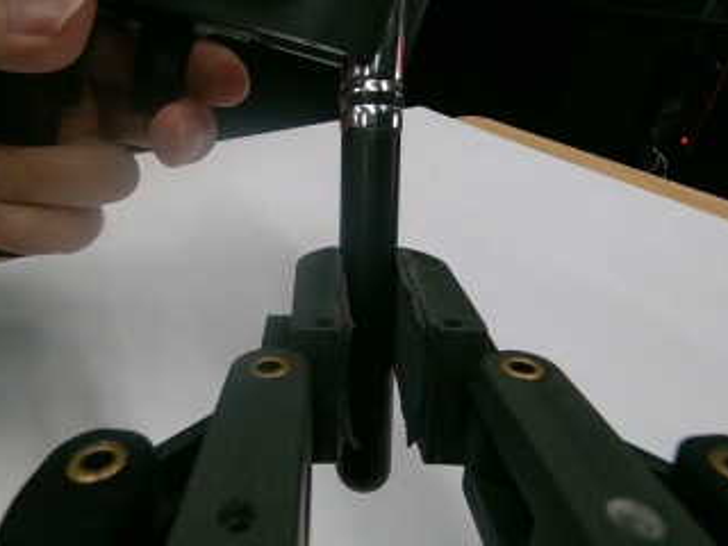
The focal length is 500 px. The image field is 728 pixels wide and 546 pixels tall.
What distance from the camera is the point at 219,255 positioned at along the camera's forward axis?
0.966ft

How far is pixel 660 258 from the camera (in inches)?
12.92

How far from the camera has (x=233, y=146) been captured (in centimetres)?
44.9

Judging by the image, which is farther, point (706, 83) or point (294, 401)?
point (706, 83)

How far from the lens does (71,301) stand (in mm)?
249

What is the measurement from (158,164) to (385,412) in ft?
1.234

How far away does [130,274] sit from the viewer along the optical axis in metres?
0.273

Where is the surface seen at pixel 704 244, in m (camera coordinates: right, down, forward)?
(0.226, -0.019, 0.348)

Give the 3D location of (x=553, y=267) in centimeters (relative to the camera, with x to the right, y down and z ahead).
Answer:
(11.4, -0.3, 30.9)

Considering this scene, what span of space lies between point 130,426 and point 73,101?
0.123 meters

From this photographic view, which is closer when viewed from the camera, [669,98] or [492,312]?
[492,312]

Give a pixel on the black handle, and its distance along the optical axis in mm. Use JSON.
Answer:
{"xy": [367, 228], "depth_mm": 86}

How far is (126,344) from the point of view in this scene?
0.740 ft

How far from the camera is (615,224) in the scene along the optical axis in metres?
0.366

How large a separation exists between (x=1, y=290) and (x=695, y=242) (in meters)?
0.430

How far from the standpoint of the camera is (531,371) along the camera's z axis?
72 millimetres

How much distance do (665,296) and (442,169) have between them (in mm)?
202

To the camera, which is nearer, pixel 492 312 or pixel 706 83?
pixel 492 312
